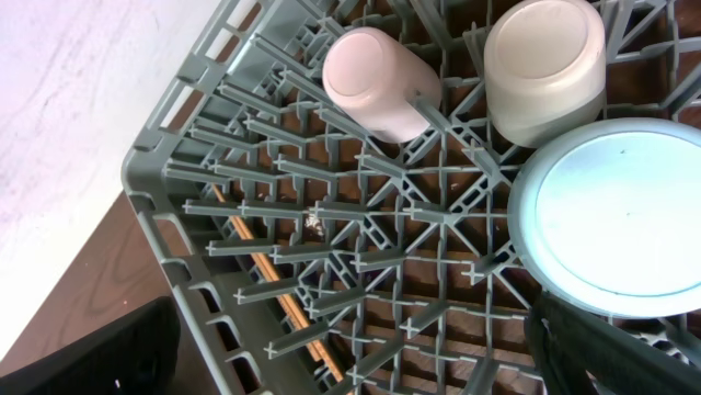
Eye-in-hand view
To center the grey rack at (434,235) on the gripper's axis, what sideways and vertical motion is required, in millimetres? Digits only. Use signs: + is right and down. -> (73, 85)
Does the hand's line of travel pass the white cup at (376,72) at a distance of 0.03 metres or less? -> no
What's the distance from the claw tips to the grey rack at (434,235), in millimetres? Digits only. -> 221
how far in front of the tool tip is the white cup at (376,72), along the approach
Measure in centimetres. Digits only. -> 17.6
